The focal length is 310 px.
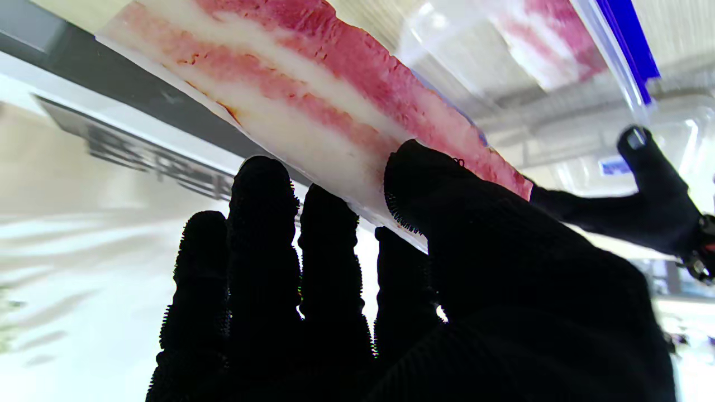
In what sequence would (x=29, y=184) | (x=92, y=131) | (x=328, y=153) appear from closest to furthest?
1. (x=328, y=153)
2. (x=29, y=184)
3. (x=92, y=131)

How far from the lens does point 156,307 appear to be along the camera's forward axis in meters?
0.345

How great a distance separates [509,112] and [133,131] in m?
0.445

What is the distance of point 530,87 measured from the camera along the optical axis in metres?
0.311

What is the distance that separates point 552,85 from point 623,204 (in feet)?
0.421

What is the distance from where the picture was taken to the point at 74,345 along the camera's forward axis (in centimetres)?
28.8

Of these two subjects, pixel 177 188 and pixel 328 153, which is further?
pixel 177 188

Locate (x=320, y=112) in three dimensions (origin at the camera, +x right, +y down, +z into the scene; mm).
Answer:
(-9, -31, 105)

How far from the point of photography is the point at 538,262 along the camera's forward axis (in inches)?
2.37

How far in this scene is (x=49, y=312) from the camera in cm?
28.1

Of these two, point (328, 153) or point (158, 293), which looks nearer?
point (328, 153)

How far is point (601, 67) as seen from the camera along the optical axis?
0.271m

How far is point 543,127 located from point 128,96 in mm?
506

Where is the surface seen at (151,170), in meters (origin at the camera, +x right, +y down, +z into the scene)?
(-0.237, -0.040, 0.370)

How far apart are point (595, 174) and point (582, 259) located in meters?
0.487

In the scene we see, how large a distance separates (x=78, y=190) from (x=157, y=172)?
79 mm

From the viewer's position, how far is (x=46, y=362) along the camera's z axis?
0.272 meters

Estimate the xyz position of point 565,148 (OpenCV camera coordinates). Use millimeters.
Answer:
(230, -58, 318)

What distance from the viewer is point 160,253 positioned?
14.12 inches

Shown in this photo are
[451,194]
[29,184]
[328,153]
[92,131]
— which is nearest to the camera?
[451,194]

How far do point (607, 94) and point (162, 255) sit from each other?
20.13 inches

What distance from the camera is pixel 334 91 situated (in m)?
0.106
